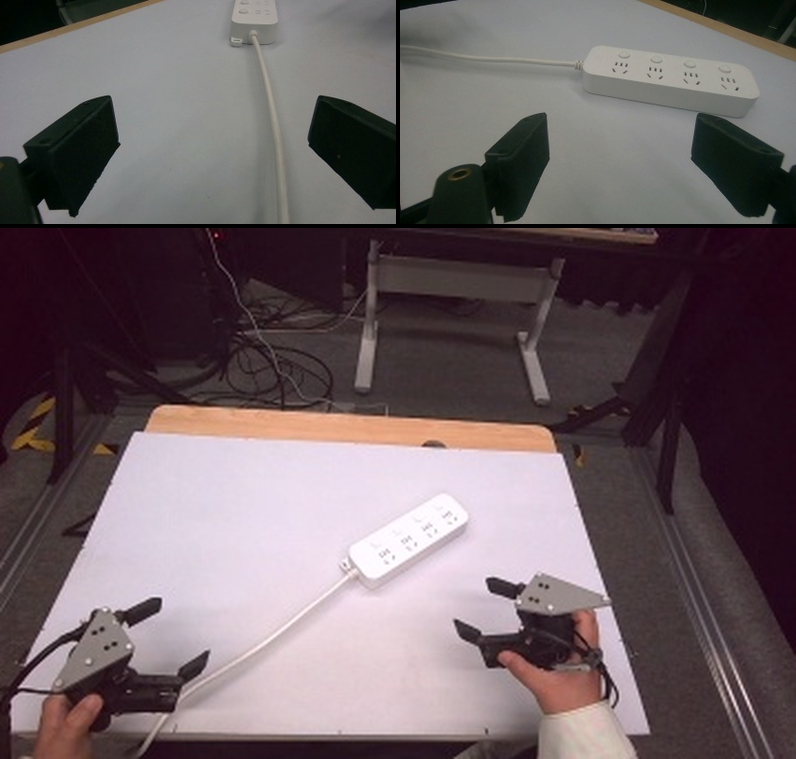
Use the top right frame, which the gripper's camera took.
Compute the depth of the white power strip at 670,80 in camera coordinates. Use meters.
Seen from the camera, the white power strip at 670,80 lies at a depth of 0.231 meters.

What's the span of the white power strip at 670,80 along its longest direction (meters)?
Physically, the white power strip at 670,80 is about 0.197 meters in length.

